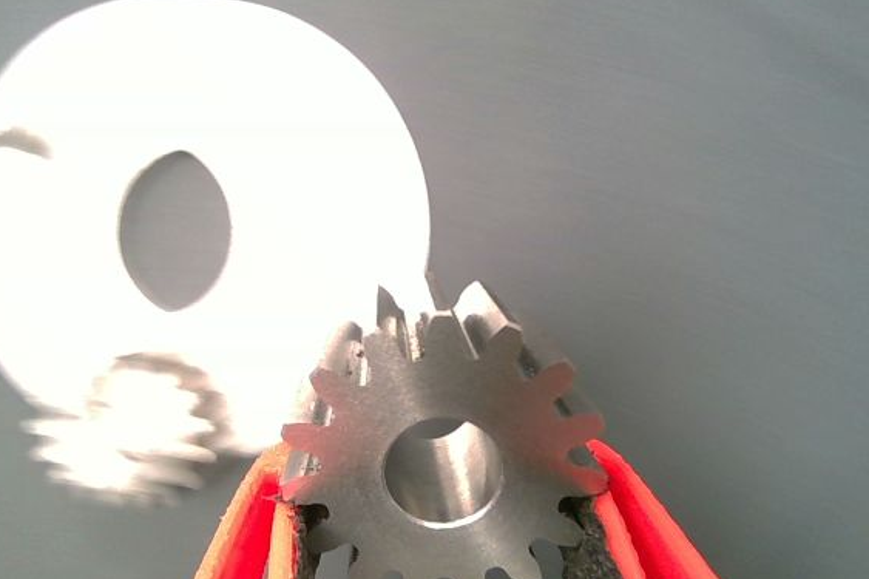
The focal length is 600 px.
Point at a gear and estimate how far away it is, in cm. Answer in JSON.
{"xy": [448, 450], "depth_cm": 8.7}
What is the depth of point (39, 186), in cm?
18.2
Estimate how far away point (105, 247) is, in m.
0.180
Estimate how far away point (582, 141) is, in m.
0.169
